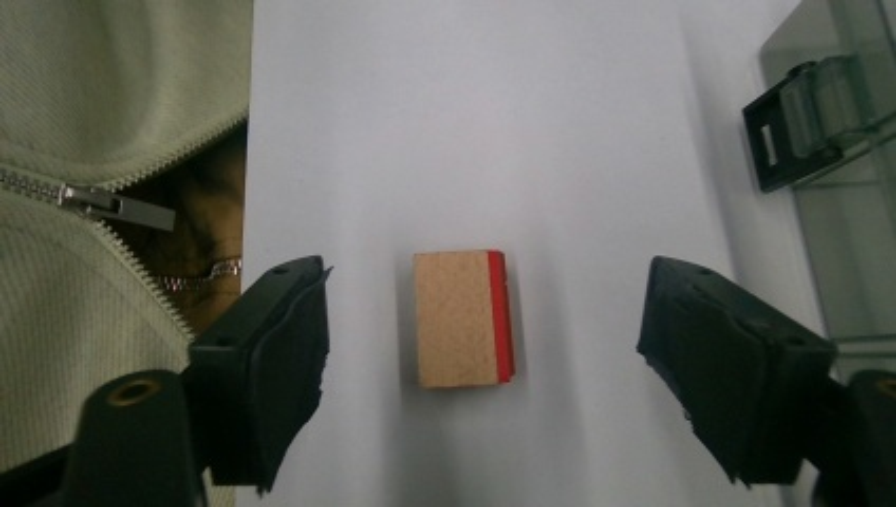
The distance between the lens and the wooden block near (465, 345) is 12 cm.
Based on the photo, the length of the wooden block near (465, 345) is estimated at 4 cm.
